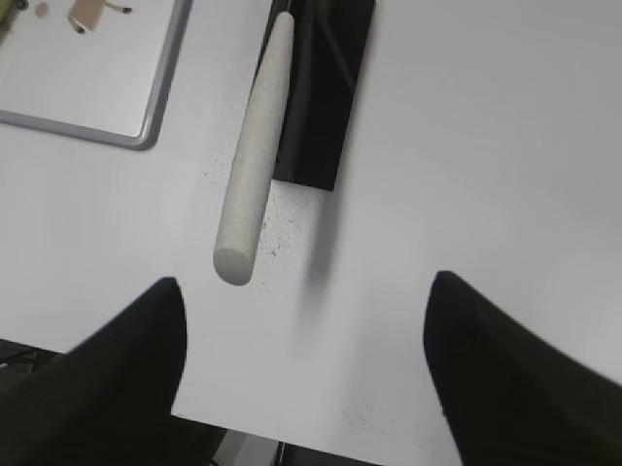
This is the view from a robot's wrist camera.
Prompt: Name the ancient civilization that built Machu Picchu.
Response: The Inca

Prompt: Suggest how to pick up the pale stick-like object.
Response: Close the fingers gently around the sides of its thick free end, then lift it slowly away from the black block.

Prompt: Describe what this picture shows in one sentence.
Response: A pale, rounded stick-like object leans against a black block on a white table, with the corner of a grey-rimmed tray at the upper left and two dark, blurry gripper fingers at the bottom.

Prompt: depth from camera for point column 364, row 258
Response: Somewhere near 36 cm.

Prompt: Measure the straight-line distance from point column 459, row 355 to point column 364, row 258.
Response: About 26 cm apart.

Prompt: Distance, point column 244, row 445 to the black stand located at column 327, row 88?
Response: Roughly 28 cm in a straight line.

